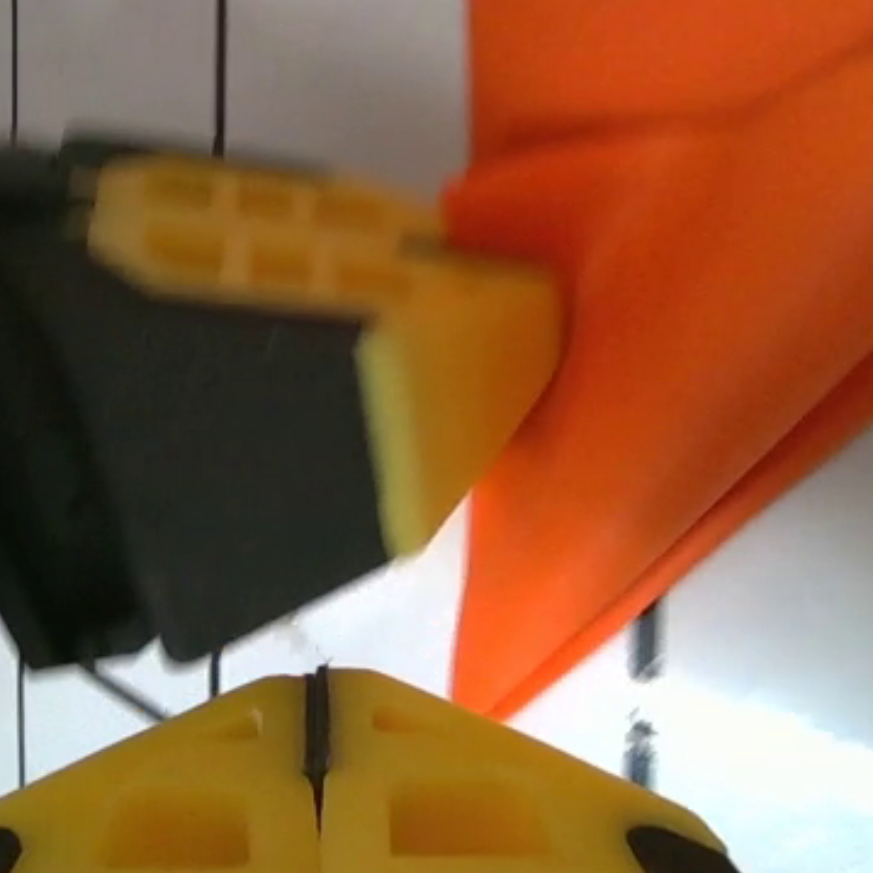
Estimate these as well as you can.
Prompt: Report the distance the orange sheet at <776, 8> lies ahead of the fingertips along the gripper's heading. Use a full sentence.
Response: Measured along the approach axis, the fingertips are short of the orange sheet at <776, 8> by 0.051m.

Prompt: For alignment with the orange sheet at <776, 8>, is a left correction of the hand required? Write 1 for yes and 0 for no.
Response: 0

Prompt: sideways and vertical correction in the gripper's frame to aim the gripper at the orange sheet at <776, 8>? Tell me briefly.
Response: You'd move 0.054m right and 0.061m up.

